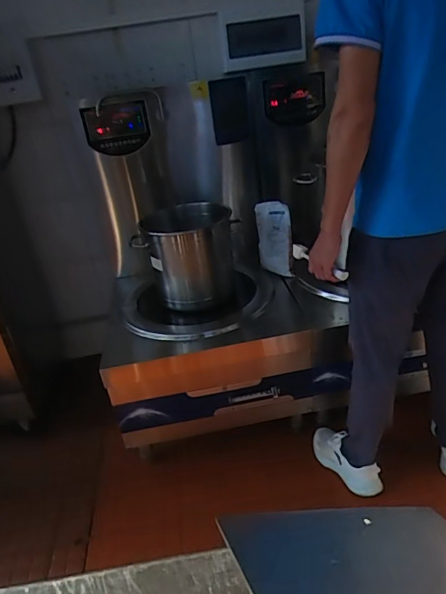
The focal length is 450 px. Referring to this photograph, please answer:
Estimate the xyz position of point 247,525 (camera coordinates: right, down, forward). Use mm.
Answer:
(16, 150, 293)

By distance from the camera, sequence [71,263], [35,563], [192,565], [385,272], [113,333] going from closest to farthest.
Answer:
[192,565]
[385,272]
[35,563]
[71,263]
[113,333]

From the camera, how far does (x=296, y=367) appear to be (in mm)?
1391

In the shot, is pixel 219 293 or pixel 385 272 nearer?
pixel 385 272

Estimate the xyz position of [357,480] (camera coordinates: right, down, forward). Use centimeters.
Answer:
(40.7, 55.8, 135.7)

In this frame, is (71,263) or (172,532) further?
(71,263)

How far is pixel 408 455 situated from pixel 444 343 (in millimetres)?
438

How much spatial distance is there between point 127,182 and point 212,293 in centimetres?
81.0

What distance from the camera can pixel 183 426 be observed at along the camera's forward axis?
4.783ft

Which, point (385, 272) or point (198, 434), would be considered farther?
point (198, 434)

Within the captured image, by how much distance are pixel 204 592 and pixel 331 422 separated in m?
1.17

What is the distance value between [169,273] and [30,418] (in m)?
0.89

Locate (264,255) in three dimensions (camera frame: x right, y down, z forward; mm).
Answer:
(153, -153, 1654)

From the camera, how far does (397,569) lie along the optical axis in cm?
28.5

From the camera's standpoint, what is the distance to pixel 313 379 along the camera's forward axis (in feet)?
4.67

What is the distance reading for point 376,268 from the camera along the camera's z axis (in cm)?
100.3

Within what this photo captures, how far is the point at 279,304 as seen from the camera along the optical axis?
1.46 metres

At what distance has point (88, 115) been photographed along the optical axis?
167.0 centimetres

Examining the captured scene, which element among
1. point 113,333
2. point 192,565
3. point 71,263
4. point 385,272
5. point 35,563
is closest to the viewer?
point 192,565

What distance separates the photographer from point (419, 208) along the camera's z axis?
3.309 ft

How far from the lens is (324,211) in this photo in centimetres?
101.5

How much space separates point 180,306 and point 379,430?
0.72 m

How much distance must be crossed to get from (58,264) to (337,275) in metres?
1.40
